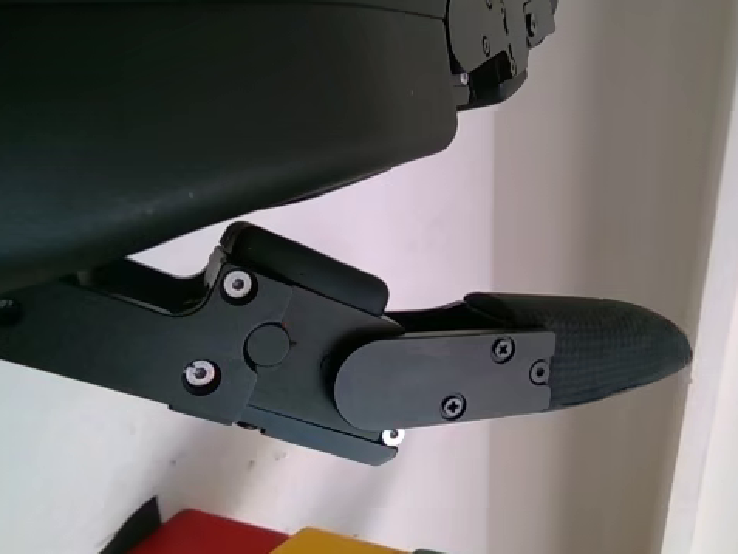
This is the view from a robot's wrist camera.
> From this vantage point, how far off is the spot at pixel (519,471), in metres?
Close to 0.665 m.
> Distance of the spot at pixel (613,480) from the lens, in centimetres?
The spot at pixel (613,480) sits about 62.7 cm away.
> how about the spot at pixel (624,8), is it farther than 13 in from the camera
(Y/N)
Y
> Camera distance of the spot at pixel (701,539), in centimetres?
66.4 cm.
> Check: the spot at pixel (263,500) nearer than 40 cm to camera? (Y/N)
Y
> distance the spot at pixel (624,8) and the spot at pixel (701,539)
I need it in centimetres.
The distance is about 57.6 cm.
